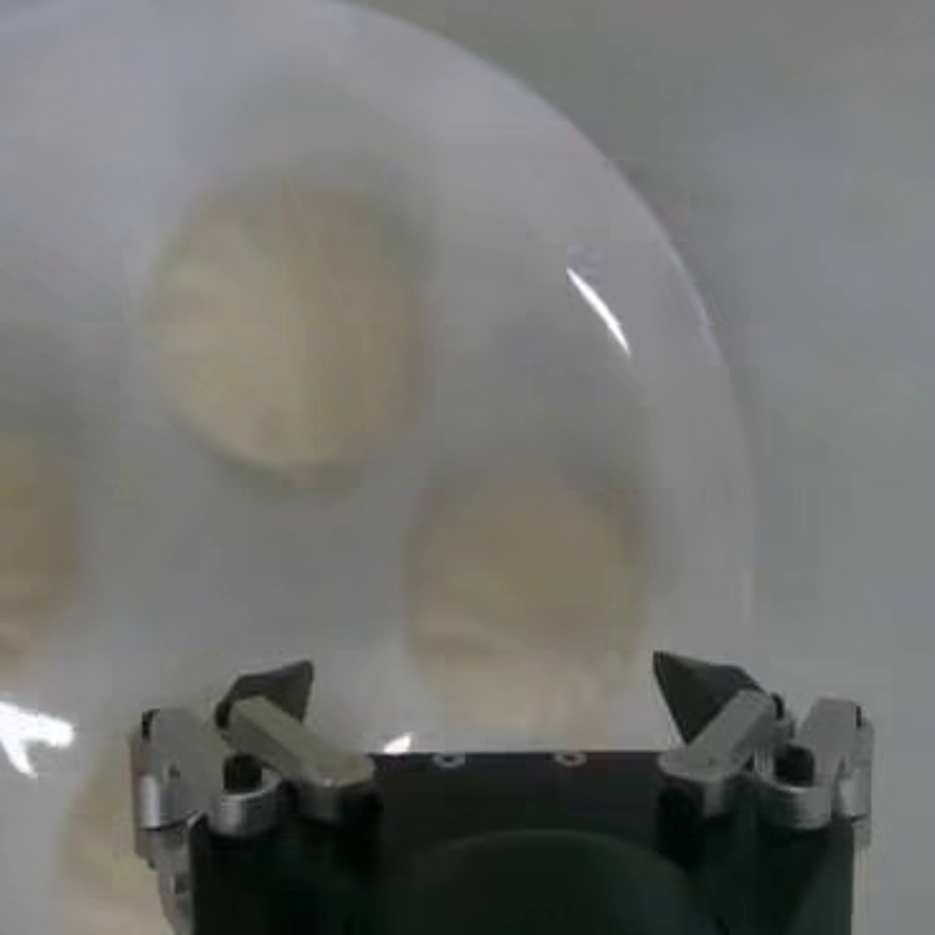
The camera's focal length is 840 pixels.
**Question:** What would you say the width of the baozi is, in cm?
**Answer:** 7.7 cm.

**Question:** What's the 3D distance the plate near (651, 331) to the baozi near (522, 598), in cm?
**Answer:** 9.8 cm.

**Question:** Work out how far the baozi is from the camera's viewpoint. In cm, please.
**Answer:** 27.3 cm.

